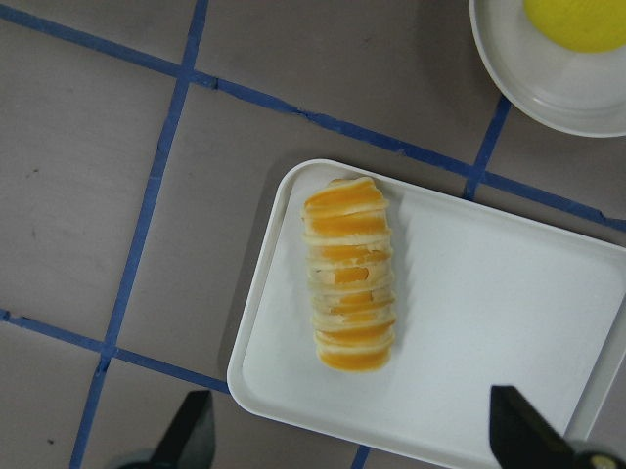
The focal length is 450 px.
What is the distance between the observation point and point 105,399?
39.4 cm

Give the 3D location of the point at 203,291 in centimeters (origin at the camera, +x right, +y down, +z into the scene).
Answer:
(-9.2, 4.7, 37.6)

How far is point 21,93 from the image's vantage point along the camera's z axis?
0.350 meters

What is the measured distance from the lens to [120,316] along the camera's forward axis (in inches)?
14.98

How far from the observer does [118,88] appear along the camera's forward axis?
348 mm

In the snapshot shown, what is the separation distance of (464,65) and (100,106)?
0.279 m

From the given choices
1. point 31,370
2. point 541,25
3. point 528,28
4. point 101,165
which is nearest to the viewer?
point 541,25

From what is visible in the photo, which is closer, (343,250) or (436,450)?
(343,250)

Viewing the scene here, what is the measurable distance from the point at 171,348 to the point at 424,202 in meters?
0.242

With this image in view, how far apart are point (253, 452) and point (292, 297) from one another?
14.8 centimetres

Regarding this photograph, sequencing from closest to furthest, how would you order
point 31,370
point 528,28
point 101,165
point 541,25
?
point 541,25 < point 528,28 < point 101,165 < point 31,370

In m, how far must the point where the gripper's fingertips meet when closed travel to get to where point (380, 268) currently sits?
0.178

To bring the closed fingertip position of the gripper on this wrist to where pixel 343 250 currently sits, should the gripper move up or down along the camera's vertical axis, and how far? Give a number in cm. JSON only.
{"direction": "up", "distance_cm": 4.6}

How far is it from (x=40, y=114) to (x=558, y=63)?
1.293ft

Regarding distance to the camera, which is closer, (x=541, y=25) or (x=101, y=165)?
(x=541, y=25)

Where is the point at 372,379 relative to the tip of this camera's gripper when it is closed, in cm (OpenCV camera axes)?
(3.6, 6.5, 22.4)

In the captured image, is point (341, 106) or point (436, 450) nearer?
point (341, 106)

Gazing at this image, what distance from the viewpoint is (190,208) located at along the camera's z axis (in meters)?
0.363

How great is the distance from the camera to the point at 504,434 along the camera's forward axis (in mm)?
134

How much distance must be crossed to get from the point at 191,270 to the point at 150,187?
0.074m

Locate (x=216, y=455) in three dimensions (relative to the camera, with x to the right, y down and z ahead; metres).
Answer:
(-0.087, 0.196, 0.402)

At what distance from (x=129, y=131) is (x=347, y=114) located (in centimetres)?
17.0

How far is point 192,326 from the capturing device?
38.1 centimetres

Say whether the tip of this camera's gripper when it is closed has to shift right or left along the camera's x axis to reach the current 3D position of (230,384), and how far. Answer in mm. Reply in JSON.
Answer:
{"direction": "left", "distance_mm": 82}

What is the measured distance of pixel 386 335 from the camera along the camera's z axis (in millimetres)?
342

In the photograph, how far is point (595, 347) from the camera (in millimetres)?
375

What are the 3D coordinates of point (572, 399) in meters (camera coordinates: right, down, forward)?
(0.218, 0.139, 0.383)
